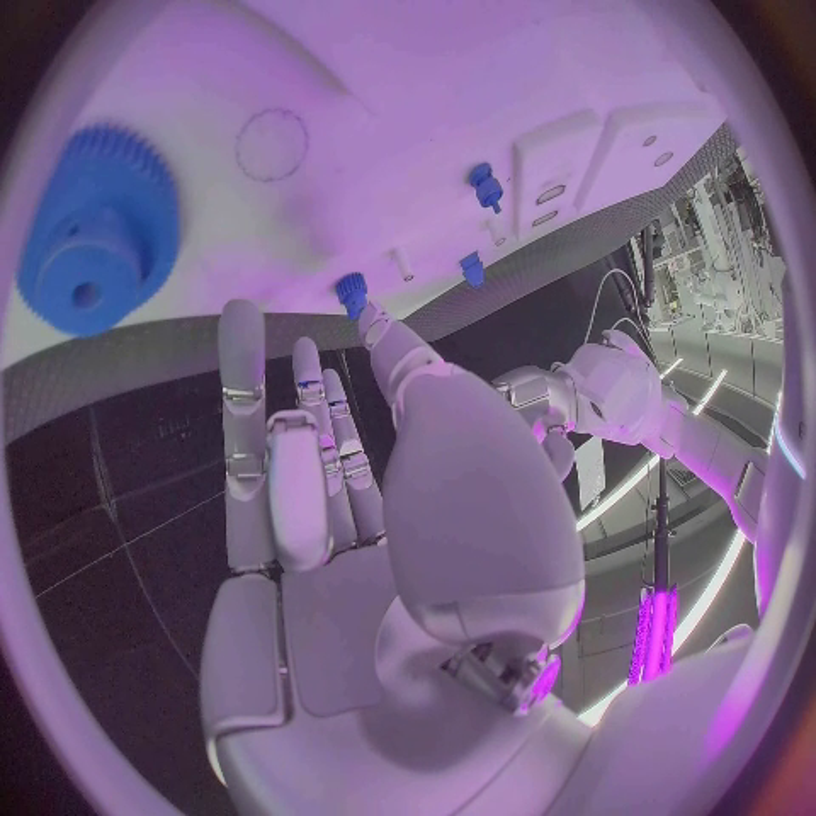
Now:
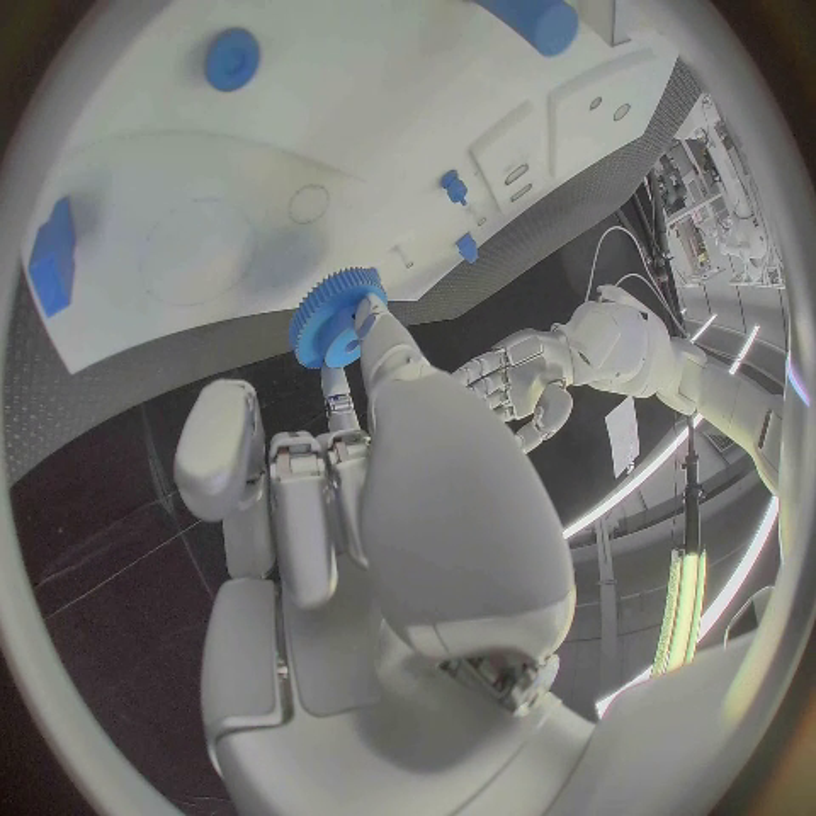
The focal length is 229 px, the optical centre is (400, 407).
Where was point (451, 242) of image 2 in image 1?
[457, 258]
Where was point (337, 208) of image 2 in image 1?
[322, 166]
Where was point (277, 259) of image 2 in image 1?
[221, 235]
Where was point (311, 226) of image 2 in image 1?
[278, 189]
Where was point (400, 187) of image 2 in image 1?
[419, 163]
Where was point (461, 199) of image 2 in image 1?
[494, 204]
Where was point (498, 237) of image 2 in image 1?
[502, 263]
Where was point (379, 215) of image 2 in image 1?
[382, 197]
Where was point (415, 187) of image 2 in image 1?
[438, 171]
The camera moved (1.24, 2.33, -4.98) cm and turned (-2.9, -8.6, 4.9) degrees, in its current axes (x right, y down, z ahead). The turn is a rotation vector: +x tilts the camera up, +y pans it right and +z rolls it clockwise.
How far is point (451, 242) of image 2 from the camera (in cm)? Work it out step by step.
In image 1: (457, 258)
Lens distortion: too large to triangulate
Depth by eye ≈ 23.0 cm
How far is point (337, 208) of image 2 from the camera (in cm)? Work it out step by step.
In image 1: (322, 166)
Lens distortion: too large to triangulate
Depth by eye ≈ 11.4 cm
